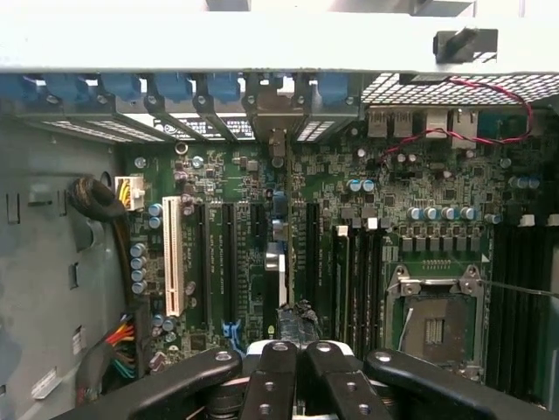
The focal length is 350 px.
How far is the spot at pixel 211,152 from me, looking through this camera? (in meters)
0.249 meters.

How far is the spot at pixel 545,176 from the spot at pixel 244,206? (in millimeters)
227 millimeters.

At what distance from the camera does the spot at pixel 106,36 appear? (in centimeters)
9.9 centimeters.

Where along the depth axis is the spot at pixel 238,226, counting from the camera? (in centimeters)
25.4 centimeters.

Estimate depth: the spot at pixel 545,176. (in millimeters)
256 millimeters.

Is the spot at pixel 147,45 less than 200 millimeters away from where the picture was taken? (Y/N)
Y.

